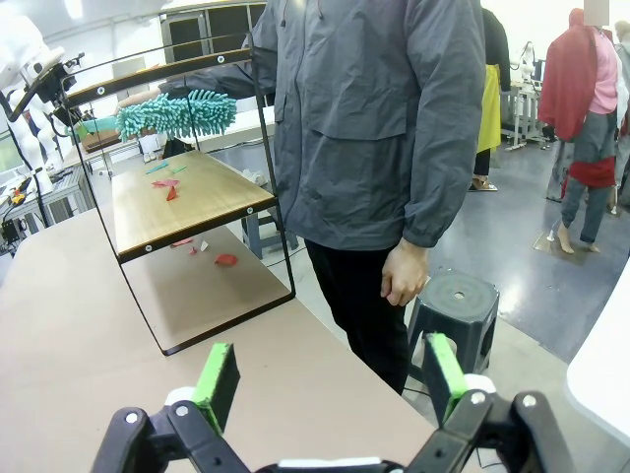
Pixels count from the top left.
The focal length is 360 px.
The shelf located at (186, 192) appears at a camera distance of 52.8 centimetres.
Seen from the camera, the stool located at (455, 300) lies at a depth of 110.8 centimetres.
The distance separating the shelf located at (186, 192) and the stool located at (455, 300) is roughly 92.2 centimetres.
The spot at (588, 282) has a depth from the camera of 153.3 centimetres.
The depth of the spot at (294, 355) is 42.6 centimetres.
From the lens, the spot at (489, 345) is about 120.7 centimetres away.
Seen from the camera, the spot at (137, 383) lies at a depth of 41.3 centimetres.
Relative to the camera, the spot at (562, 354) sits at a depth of 121.0 centimetres.
